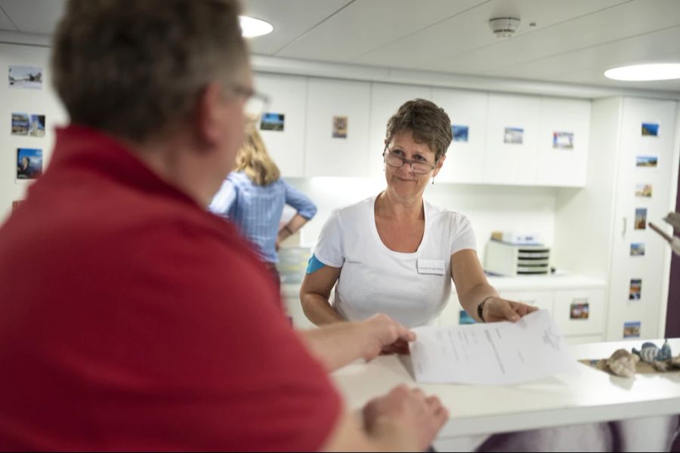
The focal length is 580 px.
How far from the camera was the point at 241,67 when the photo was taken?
68 cm

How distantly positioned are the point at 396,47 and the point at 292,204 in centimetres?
120

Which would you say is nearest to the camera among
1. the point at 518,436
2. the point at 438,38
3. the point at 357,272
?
the point at 518,436

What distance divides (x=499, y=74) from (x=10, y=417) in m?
3.68

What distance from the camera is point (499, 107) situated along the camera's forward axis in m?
4.27

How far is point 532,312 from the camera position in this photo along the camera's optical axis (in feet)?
4.50

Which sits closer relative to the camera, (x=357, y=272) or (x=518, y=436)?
(x=518, y=436)

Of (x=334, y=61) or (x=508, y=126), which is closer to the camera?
(x=334, y=61)

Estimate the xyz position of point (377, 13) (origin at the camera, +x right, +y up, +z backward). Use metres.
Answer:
(0.16, 0.88, -2.41)

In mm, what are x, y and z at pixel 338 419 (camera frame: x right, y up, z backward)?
(-1, -218, -655)

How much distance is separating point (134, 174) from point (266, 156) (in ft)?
8.60

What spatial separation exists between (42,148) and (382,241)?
94.2 inches

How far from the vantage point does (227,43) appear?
2.16 ft

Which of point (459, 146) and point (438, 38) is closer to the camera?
point (438, 38)

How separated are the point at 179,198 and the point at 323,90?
3327 mm

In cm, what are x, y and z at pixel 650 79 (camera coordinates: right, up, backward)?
(199, 94, -372)

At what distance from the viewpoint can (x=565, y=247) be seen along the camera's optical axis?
4.80 metres

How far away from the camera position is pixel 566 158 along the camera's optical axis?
4492mm

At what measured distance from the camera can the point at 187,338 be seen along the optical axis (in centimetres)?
58

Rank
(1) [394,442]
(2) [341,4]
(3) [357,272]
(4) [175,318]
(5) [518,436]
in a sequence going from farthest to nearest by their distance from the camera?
(2) [341,4] > (3) [357,272] > (5) [518,436] > (1) [394,442] > (4) [175,318]

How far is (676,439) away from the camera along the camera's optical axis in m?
1.20

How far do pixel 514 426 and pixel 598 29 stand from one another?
2.08 meters

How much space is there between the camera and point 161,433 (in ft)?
1.92
